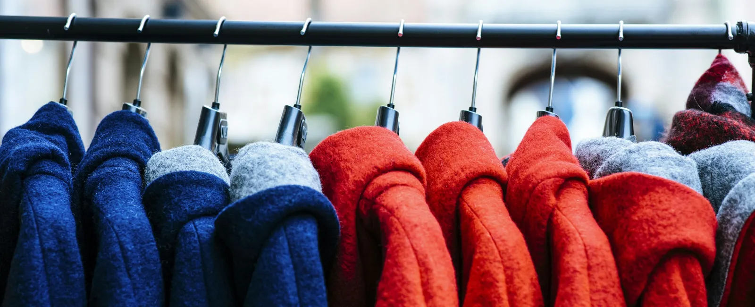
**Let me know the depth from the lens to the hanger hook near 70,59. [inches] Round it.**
37in

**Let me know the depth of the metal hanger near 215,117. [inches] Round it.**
36in

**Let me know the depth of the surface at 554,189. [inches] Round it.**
28in

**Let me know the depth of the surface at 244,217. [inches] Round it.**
27in

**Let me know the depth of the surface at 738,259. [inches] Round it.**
27in

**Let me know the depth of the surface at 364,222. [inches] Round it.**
29in

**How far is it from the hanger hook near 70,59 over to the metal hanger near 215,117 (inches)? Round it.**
7in

